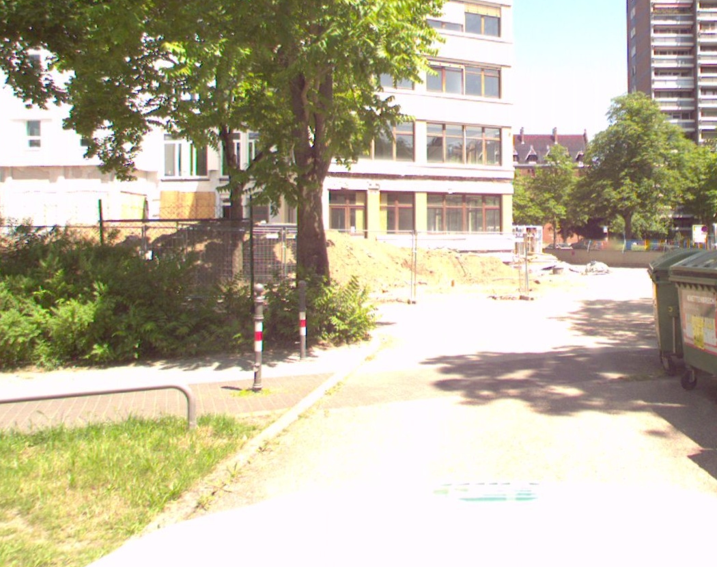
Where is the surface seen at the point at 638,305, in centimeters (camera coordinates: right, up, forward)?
(713, -59, 1591)

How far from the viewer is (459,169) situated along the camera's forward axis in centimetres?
3929

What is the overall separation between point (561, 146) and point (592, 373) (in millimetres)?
54962

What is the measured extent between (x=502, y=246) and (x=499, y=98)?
9251mm

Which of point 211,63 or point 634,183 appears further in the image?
point 634,183

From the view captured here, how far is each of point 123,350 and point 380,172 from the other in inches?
1170

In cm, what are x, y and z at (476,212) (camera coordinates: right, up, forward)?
(838, 485, 4479)

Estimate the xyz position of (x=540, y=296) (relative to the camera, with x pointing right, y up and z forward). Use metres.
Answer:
(5.69, -0.39, 19.79)

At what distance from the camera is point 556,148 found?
189 ft

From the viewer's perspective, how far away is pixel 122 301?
10.00 metres

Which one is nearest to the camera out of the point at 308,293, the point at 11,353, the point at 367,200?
the point at 11,353

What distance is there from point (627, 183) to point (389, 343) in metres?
41.1

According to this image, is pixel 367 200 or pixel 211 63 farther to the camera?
pixel 367 200

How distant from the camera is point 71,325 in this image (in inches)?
364

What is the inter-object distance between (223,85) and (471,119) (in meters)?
32.2

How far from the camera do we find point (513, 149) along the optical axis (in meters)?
40.6

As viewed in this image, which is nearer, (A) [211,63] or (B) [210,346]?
(A) [211,63]

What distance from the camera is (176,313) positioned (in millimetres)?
9878

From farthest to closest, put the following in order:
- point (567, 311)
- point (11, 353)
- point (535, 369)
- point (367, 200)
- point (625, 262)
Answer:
point (625, 262) → point (367, 200) → point (567, 311) → point (11, 353) → point (535, 369)

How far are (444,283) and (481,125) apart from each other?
1776 cm

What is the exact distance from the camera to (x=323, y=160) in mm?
11127

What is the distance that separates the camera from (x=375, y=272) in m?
24.2

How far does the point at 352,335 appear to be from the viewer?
10254mm
